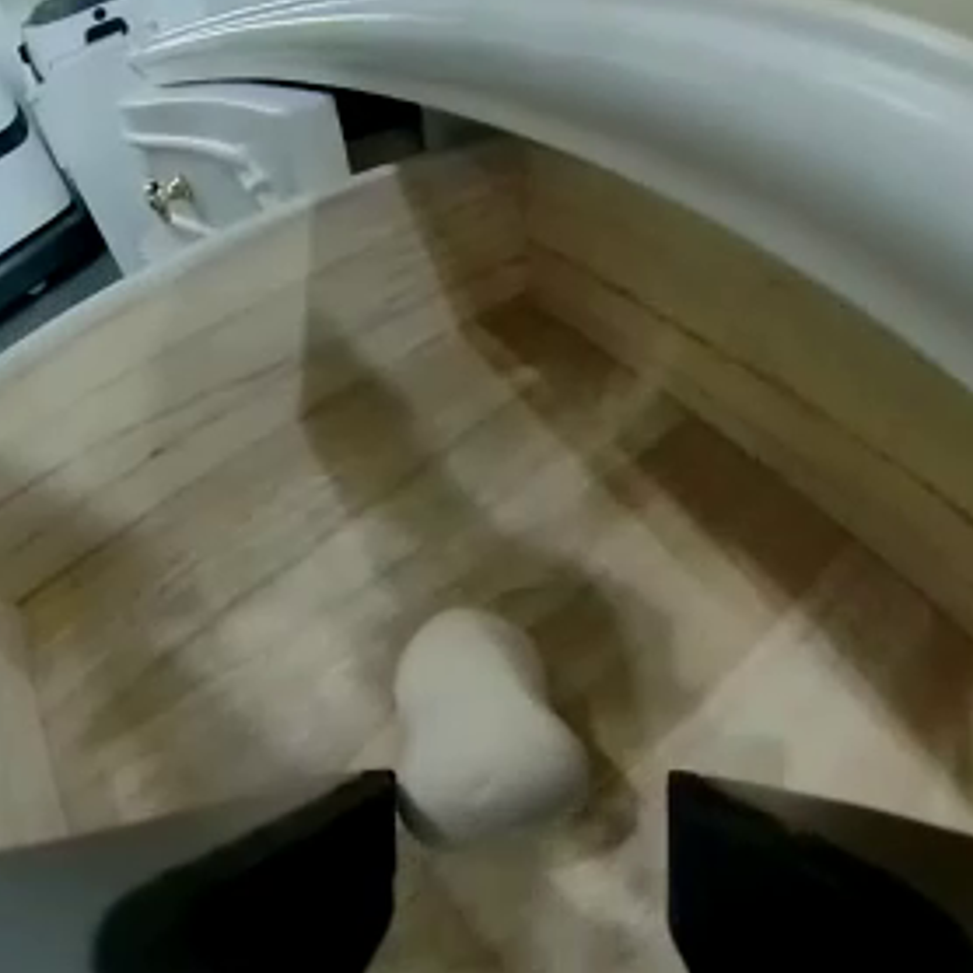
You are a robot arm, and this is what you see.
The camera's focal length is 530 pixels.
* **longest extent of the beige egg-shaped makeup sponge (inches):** 1.9
